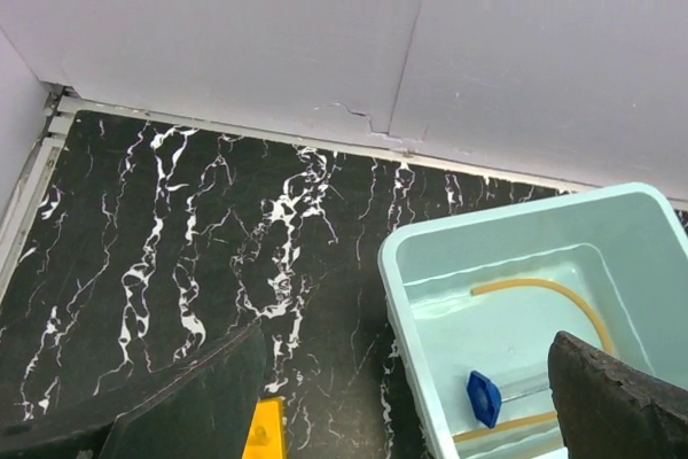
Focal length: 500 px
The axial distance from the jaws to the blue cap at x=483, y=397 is 14 centimeters.
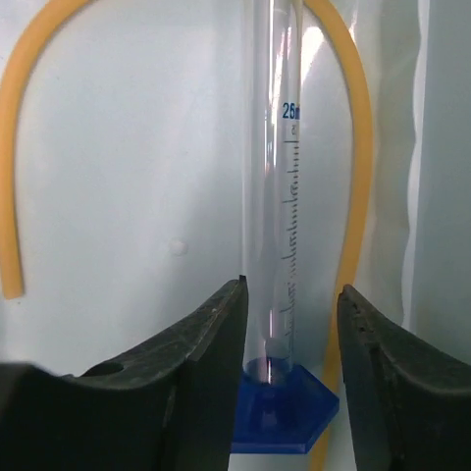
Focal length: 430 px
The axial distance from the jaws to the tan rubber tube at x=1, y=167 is 5 centimeters.
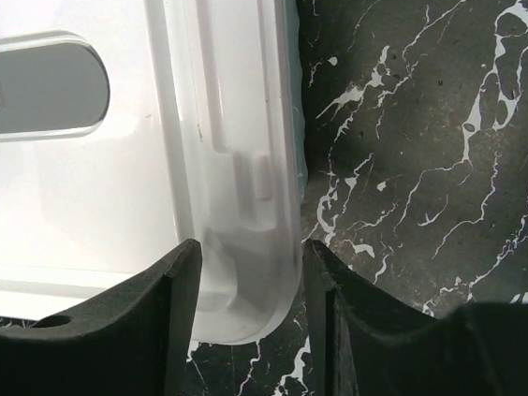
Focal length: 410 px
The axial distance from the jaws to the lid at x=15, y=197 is 4 centimeters.
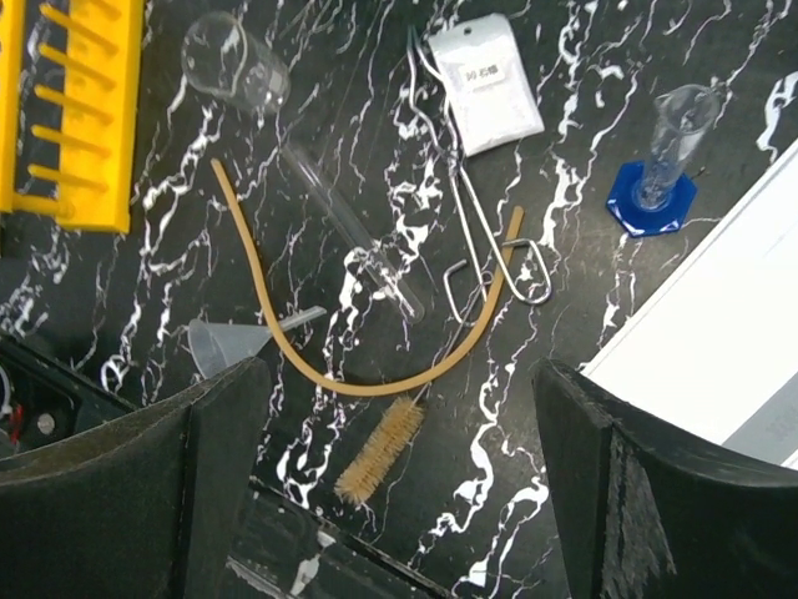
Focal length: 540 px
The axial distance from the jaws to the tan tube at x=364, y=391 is 13 centimeters.
